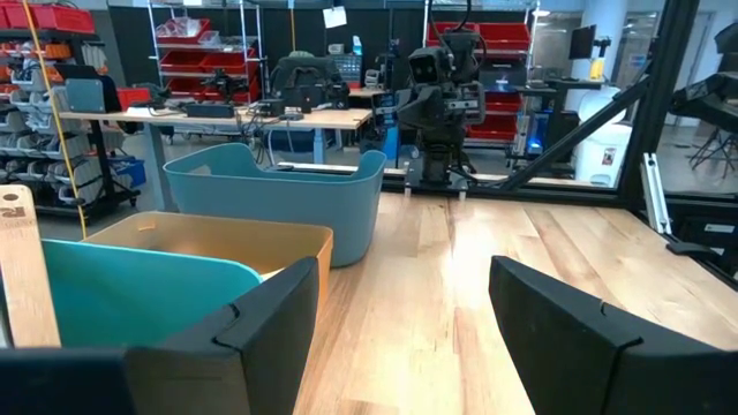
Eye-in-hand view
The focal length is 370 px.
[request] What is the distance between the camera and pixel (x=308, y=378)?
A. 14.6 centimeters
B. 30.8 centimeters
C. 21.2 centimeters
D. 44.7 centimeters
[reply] B
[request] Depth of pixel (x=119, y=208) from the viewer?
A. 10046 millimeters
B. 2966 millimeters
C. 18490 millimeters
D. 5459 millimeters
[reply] B
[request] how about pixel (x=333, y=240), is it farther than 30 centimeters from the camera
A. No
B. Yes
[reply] B
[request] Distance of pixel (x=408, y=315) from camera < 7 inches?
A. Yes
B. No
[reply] B
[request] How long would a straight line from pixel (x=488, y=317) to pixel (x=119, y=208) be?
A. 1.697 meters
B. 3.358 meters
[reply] B
